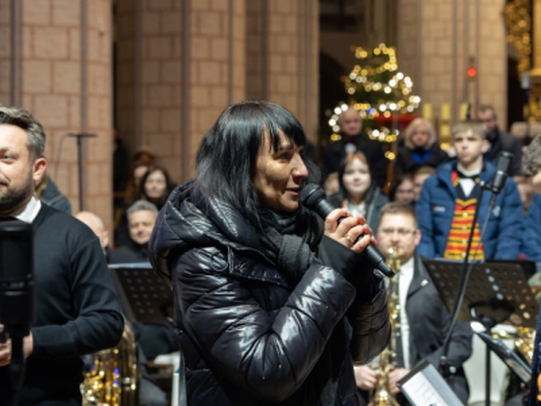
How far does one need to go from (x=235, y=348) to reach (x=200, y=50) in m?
10.4

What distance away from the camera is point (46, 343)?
3598mm

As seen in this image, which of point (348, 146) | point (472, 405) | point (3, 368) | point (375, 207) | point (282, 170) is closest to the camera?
point (282, 170)

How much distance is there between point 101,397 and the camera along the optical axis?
641cm

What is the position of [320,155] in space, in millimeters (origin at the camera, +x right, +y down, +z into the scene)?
(616, -583, 15295)

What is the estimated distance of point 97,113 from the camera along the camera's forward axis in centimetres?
1026

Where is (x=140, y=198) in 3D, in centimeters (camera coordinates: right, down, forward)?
(-105, -3, 1005)

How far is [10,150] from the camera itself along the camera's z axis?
364 centimetres

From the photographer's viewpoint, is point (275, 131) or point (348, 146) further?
point (348, 146)

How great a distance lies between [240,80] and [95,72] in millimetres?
3408

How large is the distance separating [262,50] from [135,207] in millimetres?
7636

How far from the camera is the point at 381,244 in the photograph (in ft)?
21.7

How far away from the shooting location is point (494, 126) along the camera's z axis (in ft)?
45.1

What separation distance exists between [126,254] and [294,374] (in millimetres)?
5470

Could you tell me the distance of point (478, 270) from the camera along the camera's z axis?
580 centimetres

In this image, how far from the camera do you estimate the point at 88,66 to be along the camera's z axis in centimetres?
1004

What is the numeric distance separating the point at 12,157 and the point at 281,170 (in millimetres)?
1069

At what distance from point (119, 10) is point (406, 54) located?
353 inches

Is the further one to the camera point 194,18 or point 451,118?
point 451,118

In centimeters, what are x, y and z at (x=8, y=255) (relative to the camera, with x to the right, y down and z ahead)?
(-53, 11, 254)

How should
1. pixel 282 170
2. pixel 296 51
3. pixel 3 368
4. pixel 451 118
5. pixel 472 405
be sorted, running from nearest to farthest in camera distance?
pixel 282 170
pixel 3 368
pixel 472 405
pixel 296 51
pixel 451 118

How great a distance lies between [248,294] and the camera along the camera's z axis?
290 centimetres

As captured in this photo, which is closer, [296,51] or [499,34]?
[296,51]
